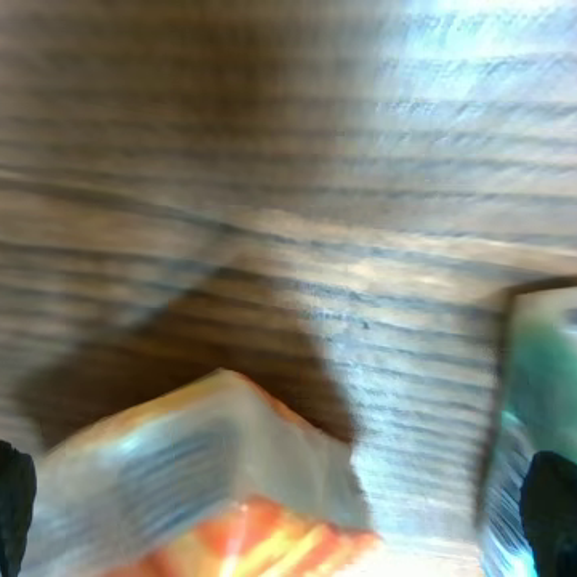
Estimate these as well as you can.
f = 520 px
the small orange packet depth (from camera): 86 mm.
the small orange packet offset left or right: Left: 11 mm.
